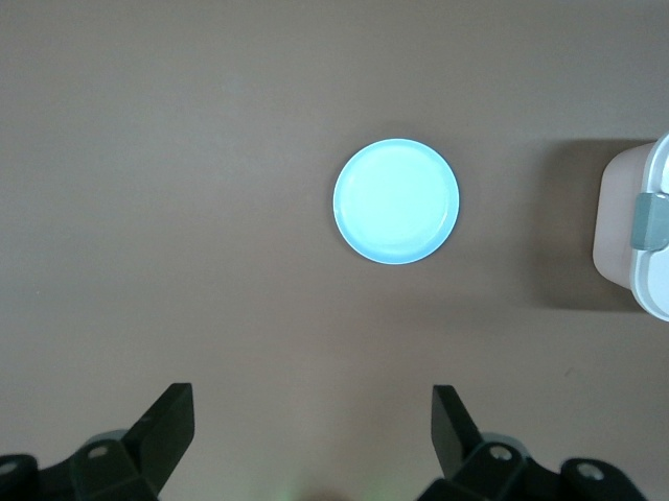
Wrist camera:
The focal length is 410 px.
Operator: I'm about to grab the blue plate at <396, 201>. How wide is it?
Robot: The blue plate at <396, 201> has a width of 187mm.
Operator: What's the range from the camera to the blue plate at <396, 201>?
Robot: From where the picture was taken, the blue plate at <396, 201> is about 613mm away.
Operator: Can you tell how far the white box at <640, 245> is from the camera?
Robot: The white box at <640, 245> has a depth from the camera of 459mm.
